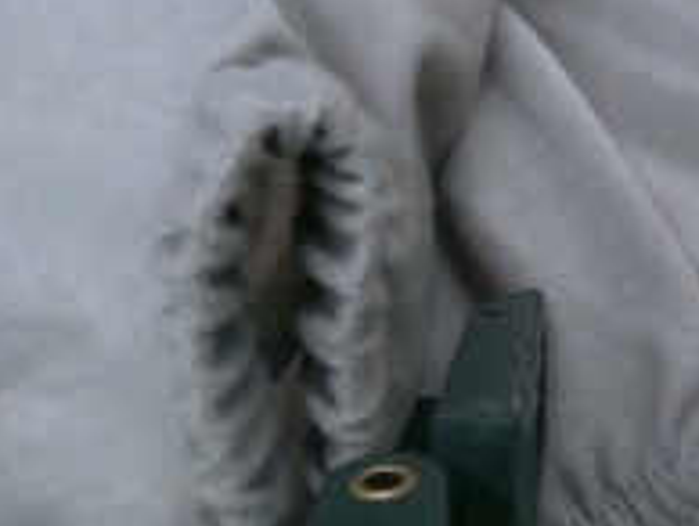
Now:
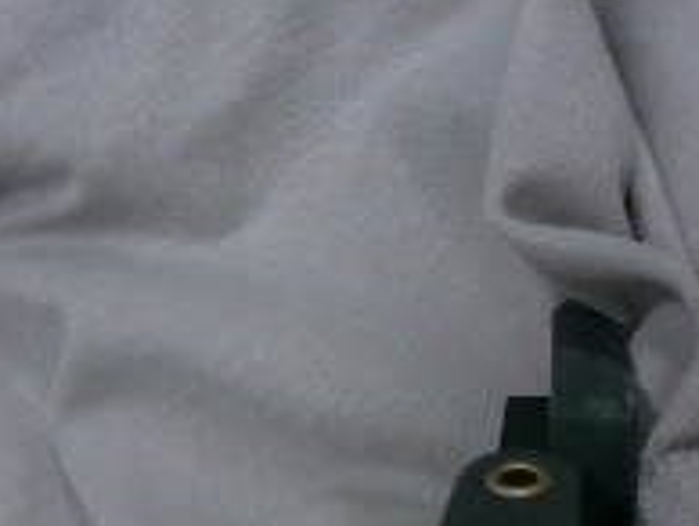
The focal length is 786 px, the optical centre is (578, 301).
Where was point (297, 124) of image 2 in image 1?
out of view
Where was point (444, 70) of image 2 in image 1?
out of view
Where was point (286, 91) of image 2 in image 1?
out of view
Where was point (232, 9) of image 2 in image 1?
out of view
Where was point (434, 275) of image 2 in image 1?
out of view
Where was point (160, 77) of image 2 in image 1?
out of view
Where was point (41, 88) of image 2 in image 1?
out of view
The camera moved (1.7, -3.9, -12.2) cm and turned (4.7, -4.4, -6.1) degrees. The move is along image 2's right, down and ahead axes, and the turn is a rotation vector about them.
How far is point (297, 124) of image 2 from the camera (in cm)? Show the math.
Same point in image 1: out of view, so can't triangulate
Estimated depth ≈ 15.4 cm
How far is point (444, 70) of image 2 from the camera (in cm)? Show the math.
Same point in image 1: out of view, so can't triangulate
Estimated depth ≈ 14.0 cm
